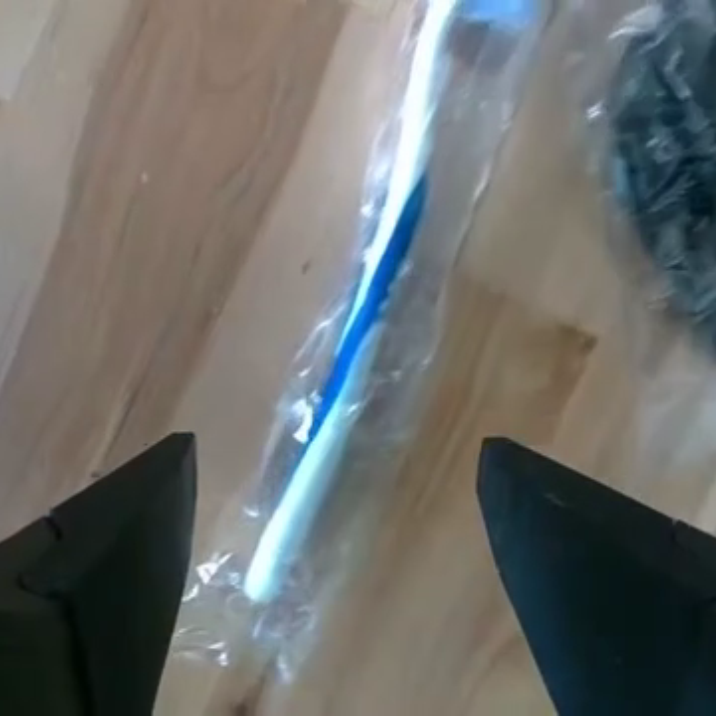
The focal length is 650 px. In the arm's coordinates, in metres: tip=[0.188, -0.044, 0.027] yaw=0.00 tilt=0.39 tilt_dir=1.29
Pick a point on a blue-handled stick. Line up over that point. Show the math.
Blue-handled stick: at (349, 378)
Spot straight below the gripper: (309, 455)
Error right in the picture ≈ 0.009 m
Error up in the picture ≈ 0.016 m
Picture right, in the arm's axes = (cos(yaw), sin(yaw)) = (cos(0.00), sin(0.00)) = (1.000, 0.000)
Picture up, in the arm's axes = (-sin(yaw), cos(yaw)) = (0.000, 1.000)
Move = error right · picture right + error up · picture up = 0.009 · (1.000, 0.000) + 0.016 · (0.000, 1.000) = (0.009, 0.016) m
New position = tip + move = (0.188, -0.044) + (0.009, 0.016) = (0.197, -0.028) m
Distance to move = √(0.009² + 0.016²) = 0.018 m
Lined up already (within 0.02 m)? 0.018 < 0.02, so yes
